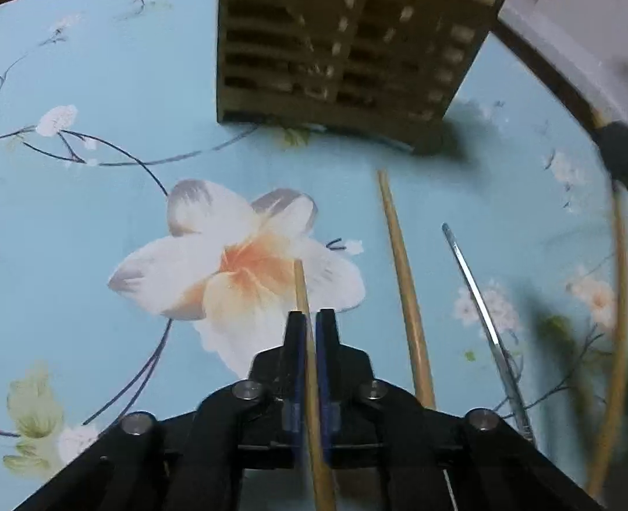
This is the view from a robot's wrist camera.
Q1. I need to know: is the wooden chopstick at (301, 284) nearer the camera than pixel (351, 384) is?
1. Yes
2. No
A1. 2

Q2. I need to know: is pixel (115, 303) nearer the camera than the slatted wooden utensil holder at (346, 68) is?
1. No
2. Yes
A2. 2

Q3. I need to know: is pixel (531, 264) nearer the camera than the blue floral tablecloth at (31, 208) is?
1. No
2. Yes
A3. 1

Q4. I need to know: is pixel (354, 384) nearer the camera than pixel (564, 105) is?
1. Yes
2. No
A4. 1

